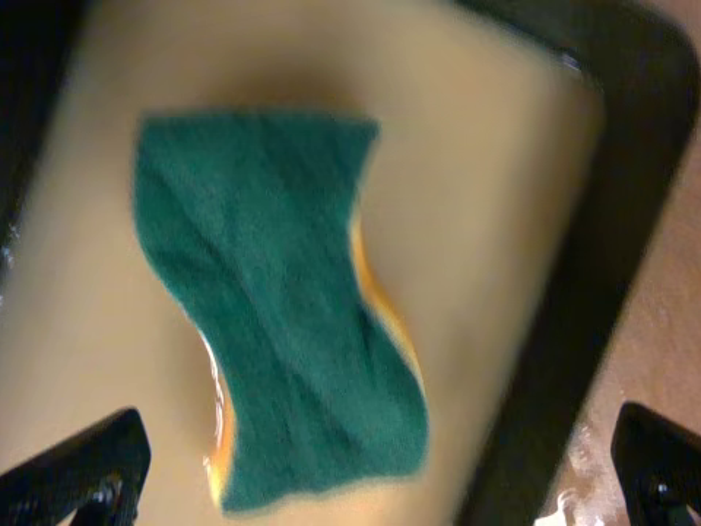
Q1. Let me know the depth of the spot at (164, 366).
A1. 16.2 centimeters.

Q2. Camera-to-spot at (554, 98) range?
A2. 16.9 centimeters.

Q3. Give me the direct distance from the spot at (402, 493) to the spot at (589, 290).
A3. 10.2 centimeters.

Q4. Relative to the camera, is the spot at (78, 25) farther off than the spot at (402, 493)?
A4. No.

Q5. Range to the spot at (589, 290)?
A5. 15.6 centimeters.

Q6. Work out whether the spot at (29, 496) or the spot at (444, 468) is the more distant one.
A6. The spot at (444, 468).

